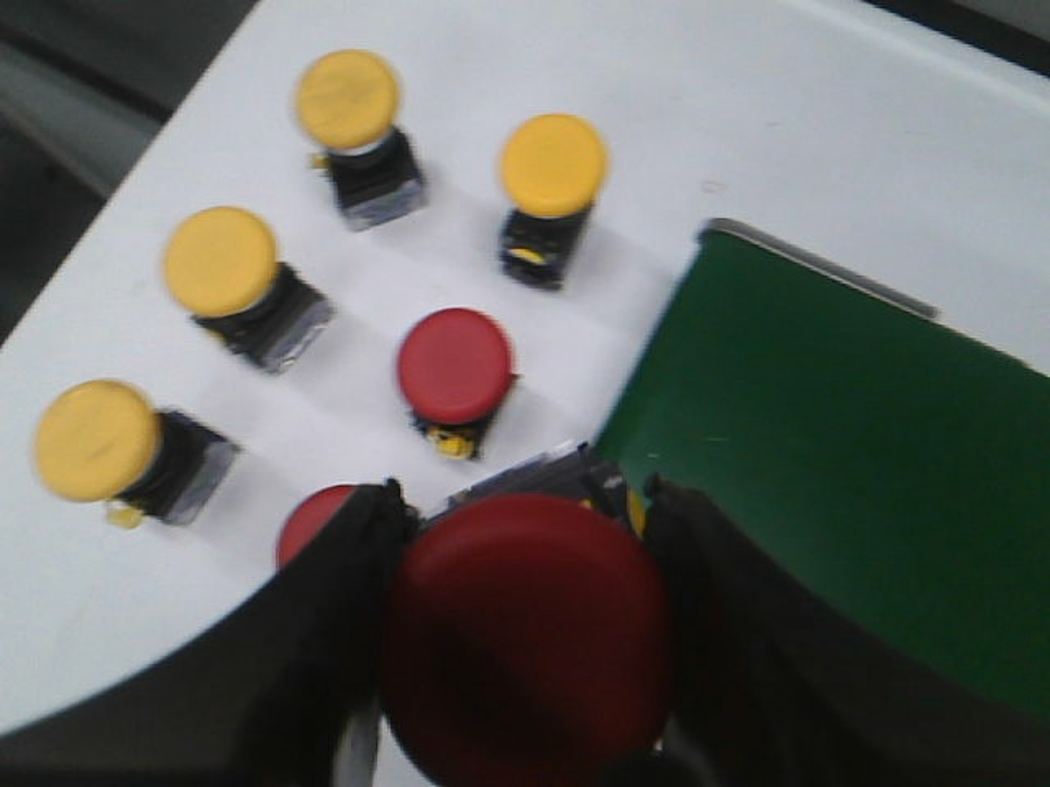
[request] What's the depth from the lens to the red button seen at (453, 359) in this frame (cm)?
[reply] Around 25.6cm
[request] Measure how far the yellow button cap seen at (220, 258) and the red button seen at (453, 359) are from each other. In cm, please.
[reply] Around 8.5cm
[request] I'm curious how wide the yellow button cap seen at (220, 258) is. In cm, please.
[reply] Around 3.7cm
